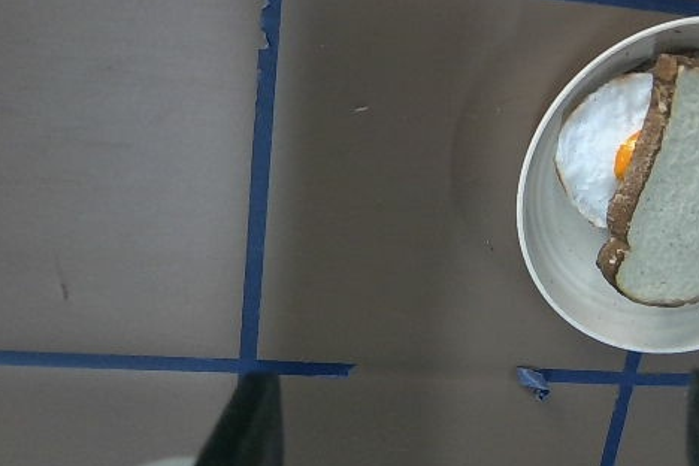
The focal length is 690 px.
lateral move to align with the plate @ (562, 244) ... right 6 cm
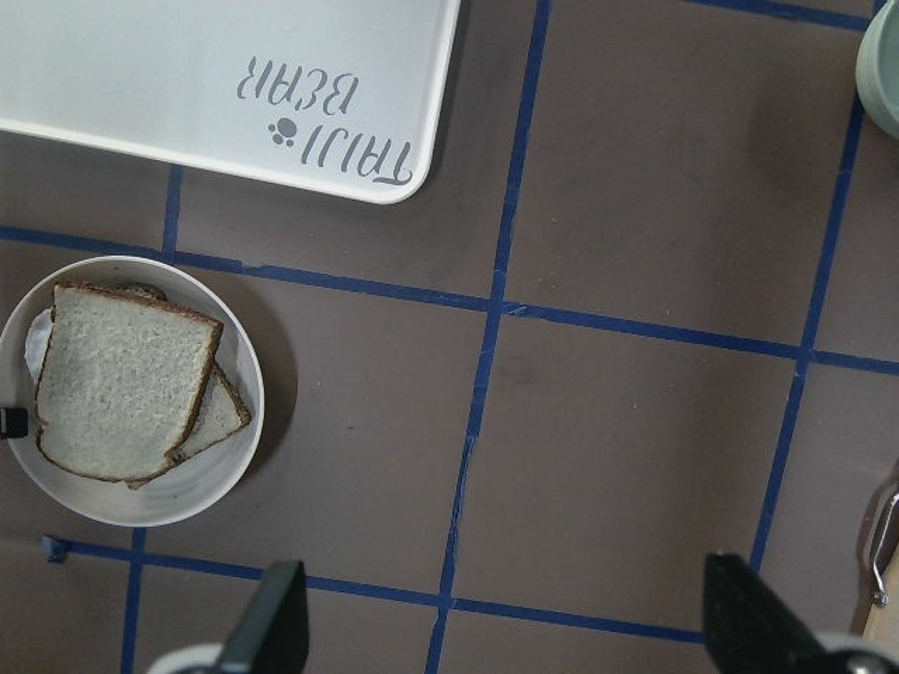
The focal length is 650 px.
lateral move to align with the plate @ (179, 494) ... left 22 cm
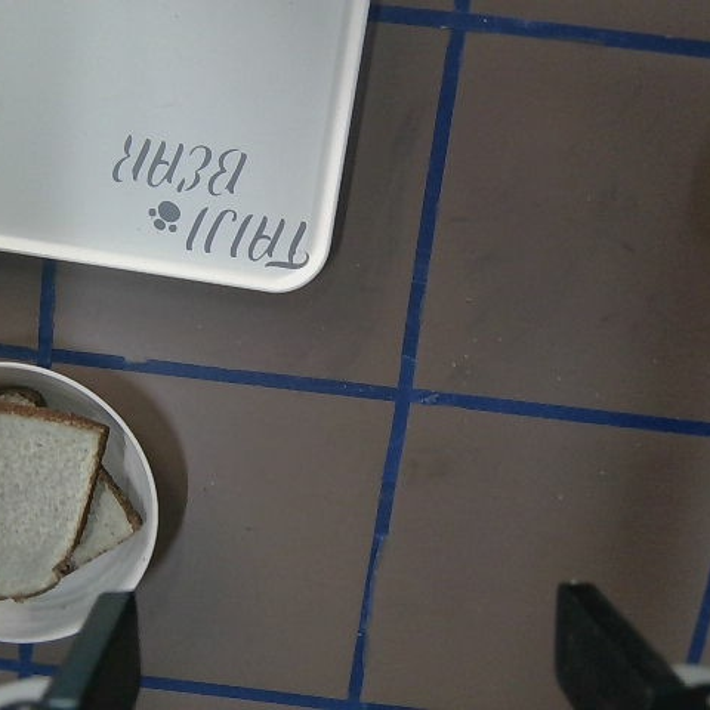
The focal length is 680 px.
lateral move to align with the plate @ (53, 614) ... left 18 cm
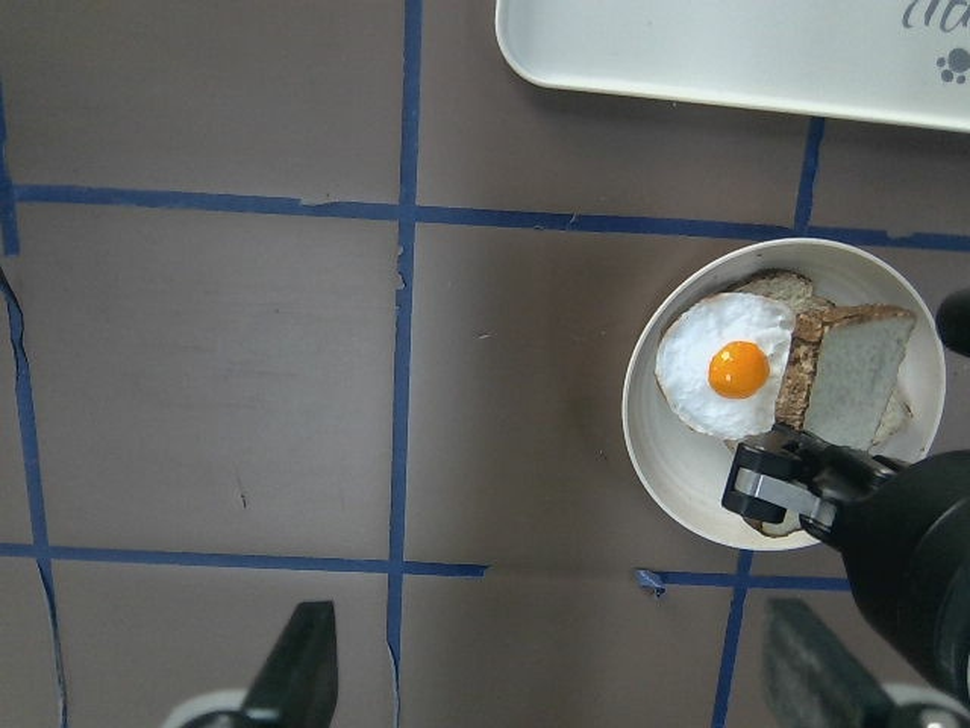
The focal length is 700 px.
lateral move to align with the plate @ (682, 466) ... right 11 cm
